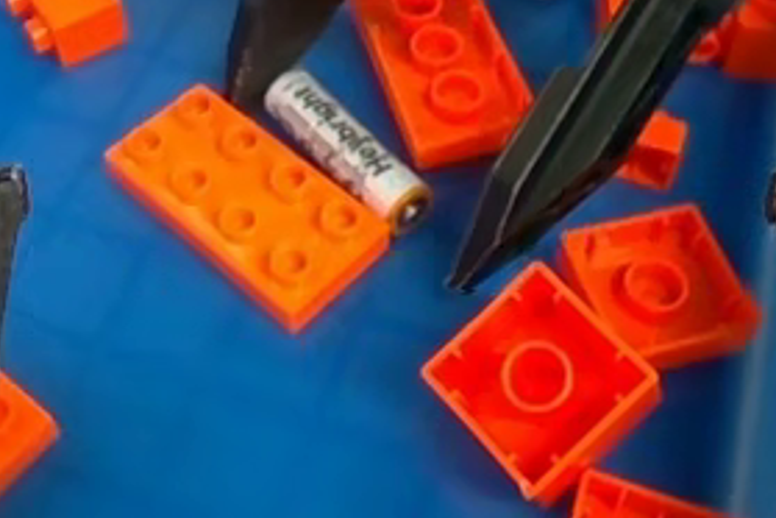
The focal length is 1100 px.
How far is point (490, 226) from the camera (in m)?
0.202
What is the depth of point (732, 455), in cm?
19.3
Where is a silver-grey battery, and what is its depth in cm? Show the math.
Pixel: (296, 98)
Edge pixels: (276, 83), (420, 218)
Apparent span = √((420 - 276)² + (218 - 83)²) = 197 px
Actual span ≈ 4.4 cm
Depth = focal length · actual span / apparent span = 1100 · 4.4 / 197 = 24.6 cm
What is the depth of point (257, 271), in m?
0.214
